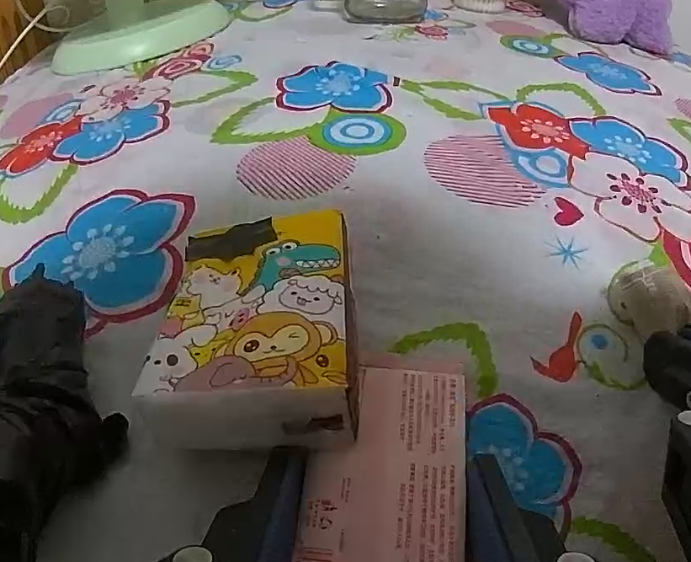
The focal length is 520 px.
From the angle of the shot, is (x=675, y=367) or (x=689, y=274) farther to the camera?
(x=689, y=274)

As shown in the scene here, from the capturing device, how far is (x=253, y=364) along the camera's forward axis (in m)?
0.113

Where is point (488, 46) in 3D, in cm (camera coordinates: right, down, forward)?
(10.9, -18.8, 37.0)

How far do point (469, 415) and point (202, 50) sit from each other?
0.365 metres

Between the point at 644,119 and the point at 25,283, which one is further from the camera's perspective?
the point at 644,119

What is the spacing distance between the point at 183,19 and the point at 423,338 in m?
0.378

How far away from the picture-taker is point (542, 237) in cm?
19.4

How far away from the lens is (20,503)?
8.2cm

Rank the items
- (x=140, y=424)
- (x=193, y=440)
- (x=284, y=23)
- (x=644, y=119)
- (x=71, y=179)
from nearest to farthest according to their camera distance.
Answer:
1. (x=193, y=440)
2. (x=140, y=424)
3. (x=71, y=179)
4. (x=644, y=119)
5. (x=284, y=23)

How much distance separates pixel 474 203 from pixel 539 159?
5.7 cm

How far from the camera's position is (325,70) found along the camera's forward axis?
0.324 meters

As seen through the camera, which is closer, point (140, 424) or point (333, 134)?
point (140, 424)

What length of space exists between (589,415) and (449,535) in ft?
0.194

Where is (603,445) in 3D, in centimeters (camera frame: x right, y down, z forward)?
(7.2, 4.5, 12.7)

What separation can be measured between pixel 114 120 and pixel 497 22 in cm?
34.8

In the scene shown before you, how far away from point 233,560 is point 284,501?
21 millimetres

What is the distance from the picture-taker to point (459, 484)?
113 millimetres

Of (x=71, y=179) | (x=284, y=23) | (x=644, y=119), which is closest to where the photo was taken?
(x=71, y=179)

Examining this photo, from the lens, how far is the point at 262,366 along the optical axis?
0.112m

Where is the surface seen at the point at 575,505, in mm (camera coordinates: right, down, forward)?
(59, 57, 115)

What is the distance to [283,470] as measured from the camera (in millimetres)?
106

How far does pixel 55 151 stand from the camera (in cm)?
26.8

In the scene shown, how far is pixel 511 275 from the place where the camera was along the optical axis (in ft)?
0.583
